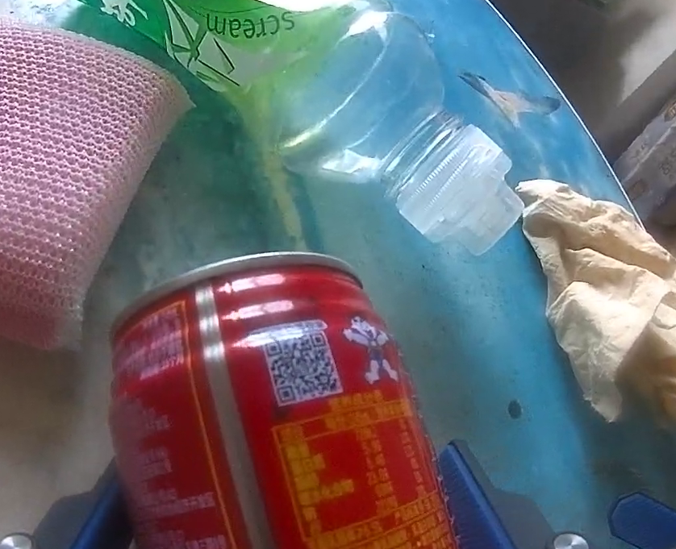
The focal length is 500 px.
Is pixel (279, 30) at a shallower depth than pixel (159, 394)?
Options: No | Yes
No
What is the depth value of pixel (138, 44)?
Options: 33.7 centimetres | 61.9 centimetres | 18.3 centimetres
18.3 centimetres
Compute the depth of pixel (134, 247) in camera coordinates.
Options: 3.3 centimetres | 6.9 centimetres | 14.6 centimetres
14.6 centimetres
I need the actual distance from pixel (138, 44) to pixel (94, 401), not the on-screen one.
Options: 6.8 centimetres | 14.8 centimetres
14.8 centimetres
